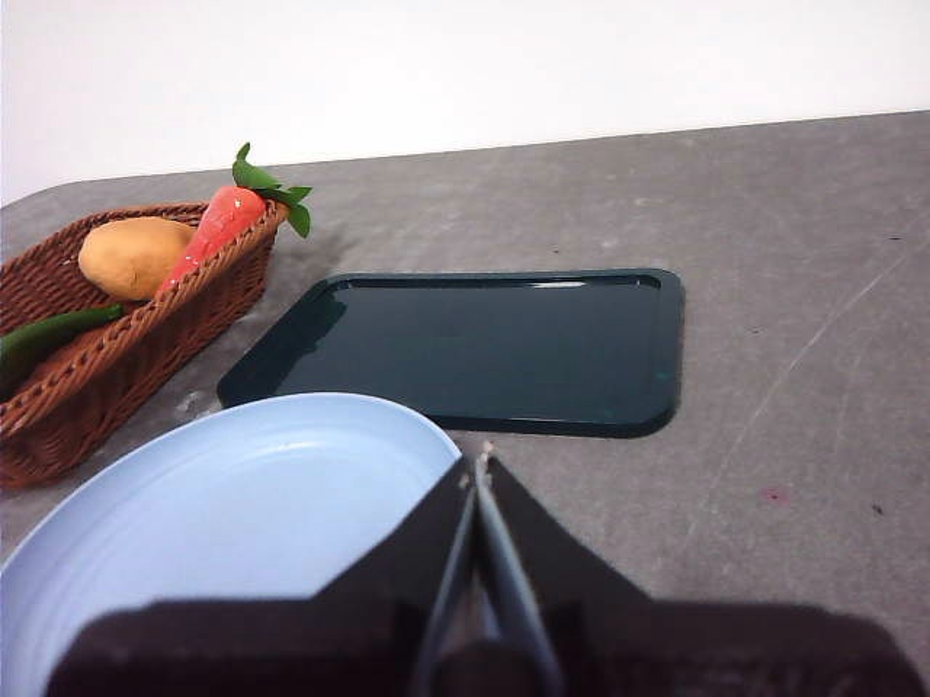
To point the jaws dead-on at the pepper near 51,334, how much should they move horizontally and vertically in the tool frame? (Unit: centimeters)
Left: 29 cm, then down: 8 cm
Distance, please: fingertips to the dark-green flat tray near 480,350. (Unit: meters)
Roughly 0.26 m
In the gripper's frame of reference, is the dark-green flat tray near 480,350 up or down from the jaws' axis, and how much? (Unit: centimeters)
Down: 7 cm
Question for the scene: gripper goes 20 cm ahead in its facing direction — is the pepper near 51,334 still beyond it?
Yes
